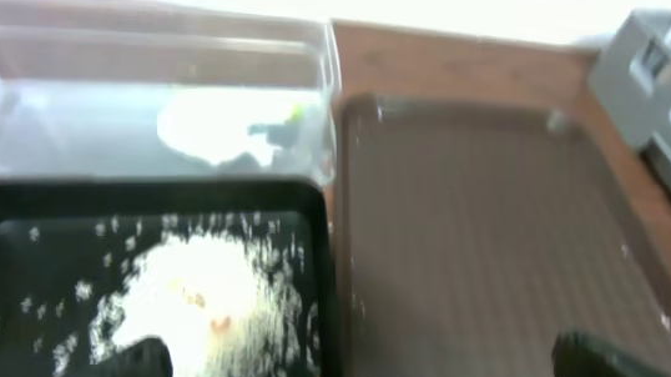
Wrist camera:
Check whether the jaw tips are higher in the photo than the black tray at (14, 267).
No
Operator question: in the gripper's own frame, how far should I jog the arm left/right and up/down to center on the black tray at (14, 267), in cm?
Left by 25.6 cm, down by 9.7 cm
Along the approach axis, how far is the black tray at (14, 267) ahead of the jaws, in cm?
17.7 cm
